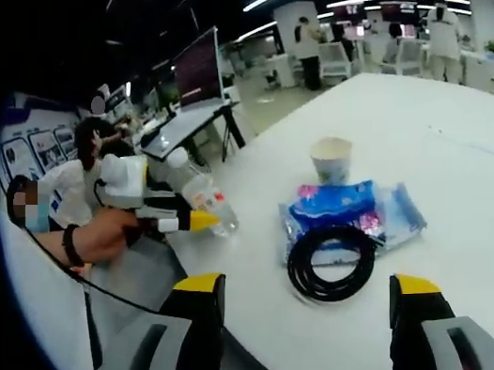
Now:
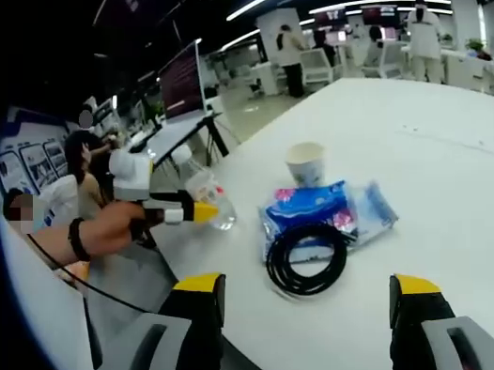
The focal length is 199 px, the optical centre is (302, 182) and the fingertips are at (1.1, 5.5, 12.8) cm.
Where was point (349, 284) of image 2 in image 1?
[377, 291]
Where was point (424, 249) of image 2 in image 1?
[450, 256]
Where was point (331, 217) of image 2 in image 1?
[358, 219]
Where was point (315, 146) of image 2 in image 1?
[342, 141]
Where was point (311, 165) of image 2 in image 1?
[338, 162]
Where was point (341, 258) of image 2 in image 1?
[369, 263]
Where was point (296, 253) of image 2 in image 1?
[319, 255]
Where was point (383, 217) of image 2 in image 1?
[411, 222]
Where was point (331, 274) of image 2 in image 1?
[356, 280]
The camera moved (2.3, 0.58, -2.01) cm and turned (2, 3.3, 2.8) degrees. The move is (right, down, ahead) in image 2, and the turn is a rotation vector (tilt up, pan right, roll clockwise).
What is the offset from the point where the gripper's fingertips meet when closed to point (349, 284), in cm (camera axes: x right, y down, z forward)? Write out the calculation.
Same point in image 1: (377, 291)
Lens distortion: too large to triangulate
Estimated depth ≈ 23.4 cm
Right of the camera ≈ 6.3 cm
Down from the camera ≈ 13.4 cm
From the fingertips = (right, down, depth) - fingertips = (6.3, 13.4, 23.4) - (1.1, 5.5, 12.8) = (5.2, 7.9, 10.6) cm
Between the fingers? no
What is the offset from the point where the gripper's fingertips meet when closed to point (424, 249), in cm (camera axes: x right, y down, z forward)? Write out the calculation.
Same point in image 1: (450, 256)
Lens distortion: too large to triangulate
Estimated depth ≈ 23.7 cm
Right of the camera ≈ 17.6 cm
Down from the camera ≈ 9.6 cm
From the fingertips = (right, down, depth) - fingertips = (17.6, 9.6, 23.7) - (1.1, 5.5, 12.8) = (16.5, 4.1, 10.9) cm
Between the fingers? no
